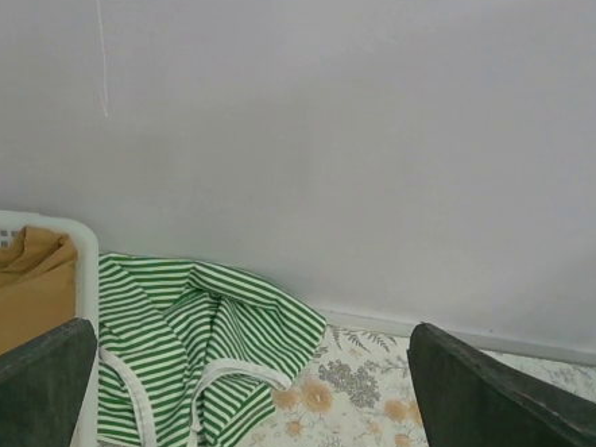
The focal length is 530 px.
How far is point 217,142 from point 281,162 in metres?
0.069

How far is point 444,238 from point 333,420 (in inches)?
10.11

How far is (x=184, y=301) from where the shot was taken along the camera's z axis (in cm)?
64.3

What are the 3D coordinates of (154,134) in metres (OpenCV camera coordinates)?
(-0.140, -0.086, 0.510)

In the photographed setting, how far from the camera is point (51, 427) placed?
0.114 meters

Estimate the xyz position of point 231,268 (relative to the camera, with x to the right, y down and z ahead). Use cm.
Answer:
(-8.5, 5.7, 65.9)

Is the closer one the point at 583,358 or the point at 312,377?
the point at 312,377

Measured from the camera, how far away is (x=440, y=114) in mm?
521

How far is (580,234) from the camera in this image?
2.176ft

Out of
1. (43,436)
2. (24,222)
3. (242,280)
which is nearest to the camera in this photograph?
(43,436)

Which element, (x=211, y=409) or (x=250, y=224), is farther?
(x=250, y=224)

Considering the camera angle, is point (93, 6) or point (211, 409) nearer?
point (93, 6)

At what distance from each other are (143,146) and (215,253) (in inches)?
6.84

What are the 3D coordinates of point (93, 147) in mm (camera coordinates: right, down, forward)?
(-203, -75, 515)

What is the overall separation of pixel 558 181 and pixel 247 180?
0.339 meters

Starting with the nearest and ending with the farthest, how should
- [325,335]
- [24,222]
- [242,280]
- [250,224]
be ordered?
[24,222] → [250,224] → [242,280] → [325,335]

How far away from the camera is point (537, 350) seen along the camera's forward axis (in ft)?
2.723

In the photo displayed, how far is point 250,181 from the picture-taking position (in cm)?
56.3

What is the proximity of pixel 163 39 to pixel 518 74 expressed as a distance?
0.315 meters

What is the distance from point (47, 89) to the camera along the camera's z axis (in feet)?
1.528

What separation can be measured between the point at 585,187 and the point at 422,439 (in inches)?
13.69

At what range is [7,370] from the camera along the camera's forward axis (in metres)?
0.097

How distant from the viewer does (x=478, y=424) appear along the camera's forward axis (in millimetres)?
104
